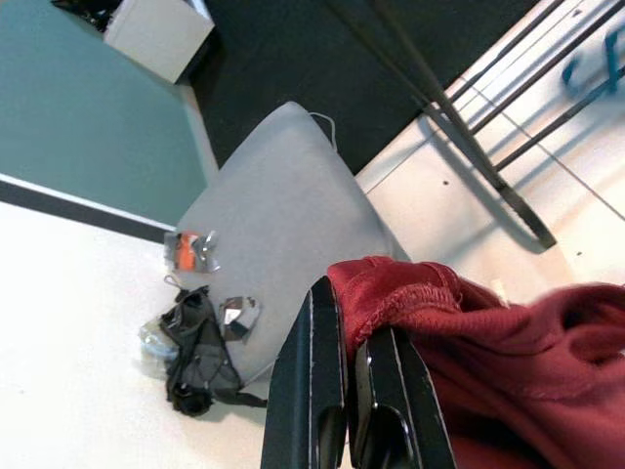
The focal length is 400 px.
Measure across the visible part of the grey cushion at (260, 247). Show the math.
Actual size ~ 43.9 cm
Endpoints: (210, 288), (351, 174)
Size in the image = sqrt((351 - 210)**2 + (288 - 174)**2) = 181 px
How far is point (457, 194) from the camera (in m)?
1.03
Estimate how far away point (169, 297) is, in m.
1.09
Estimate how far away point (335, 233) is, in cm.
78.3
